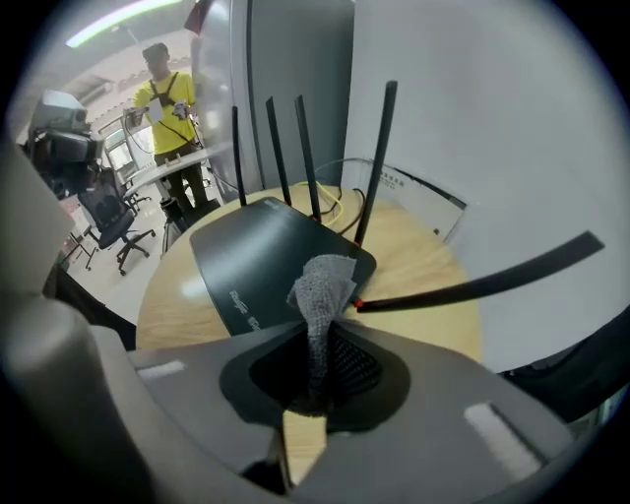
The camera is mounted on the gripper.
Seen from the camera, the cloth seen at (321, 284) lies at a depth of 0.10 m.
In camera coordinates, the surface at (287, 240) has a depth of 0.20 m.
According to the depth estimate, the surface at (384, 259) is 0.24 m from the camera.
